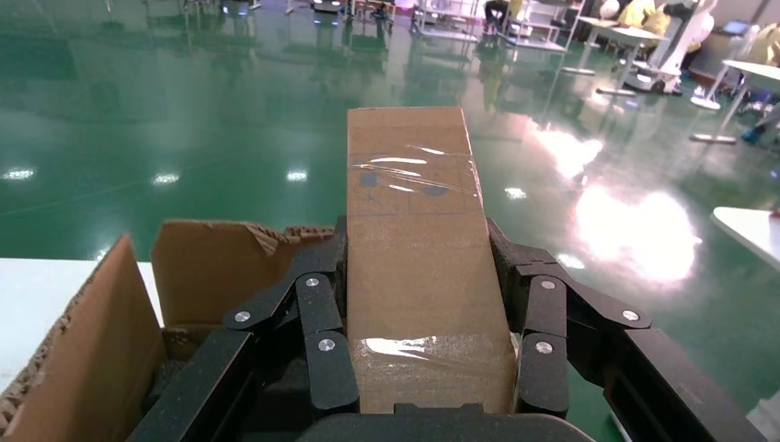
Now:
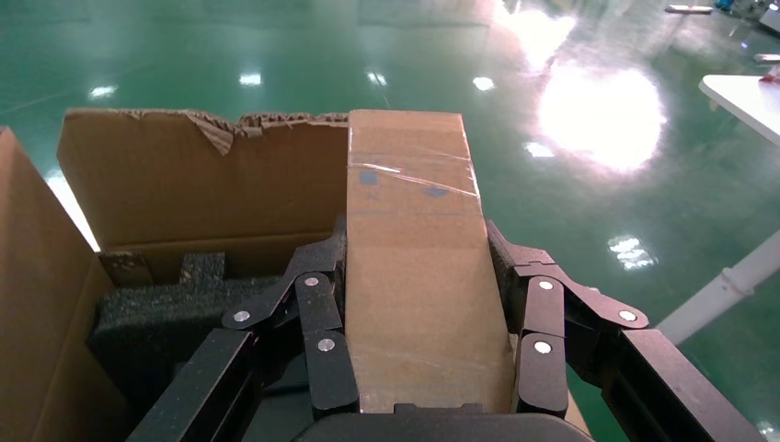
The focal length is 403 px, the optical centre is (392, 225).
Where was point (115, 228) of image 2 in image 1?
[178, 309]
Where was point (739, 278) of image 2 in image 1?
[776, 413]
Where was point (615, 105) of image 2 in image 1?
[644, 223]
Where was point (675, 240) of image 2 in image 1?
[715, 368]
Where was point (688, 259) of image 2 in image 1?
[731, 390]
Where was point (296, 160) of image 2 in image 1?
hidden
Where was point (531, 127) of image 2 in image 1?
[560, 240]
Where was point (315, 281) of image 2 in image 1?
on the gripper
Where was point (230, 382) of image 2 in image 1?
on the gripper
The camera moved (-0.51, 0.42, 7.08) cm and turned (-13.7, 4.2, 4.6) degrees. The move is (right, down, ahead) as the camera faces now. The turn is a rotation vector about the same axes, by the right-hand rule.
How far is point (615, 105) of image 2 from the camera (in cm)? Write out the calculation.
In image 1: (644, 223)
Lens distortion: small
Without the rotation = (644, 223) rotated by (13.7, -4.2, -4.6) degrees = (608, 108)
Disparity in x = 608 − 615 = -7 px, too small to triangulate
Estimated depth ≈ 228.3 cm
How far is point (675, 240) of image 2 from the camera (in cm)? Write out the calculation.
In image 1: (715, 368)
Lens distortion: small
Without the rotation = (715, 368) rotated by (13.7, -4.2, -4.6) degrees = (662, 239)
Disparity in x = 662 − 675 = -13 px
Pixels from centre = 662 − 392 = 270 px
Depth = (focal length × move right − pixels from centre × move ahead) ÷ disparity = (403 × (-0.51) − 270 × 7.08) ÷ (-13) = (-205.53 − 1911.6) ÷ (-13) = -2117.13 ÷ (-13) = 162.9 cm
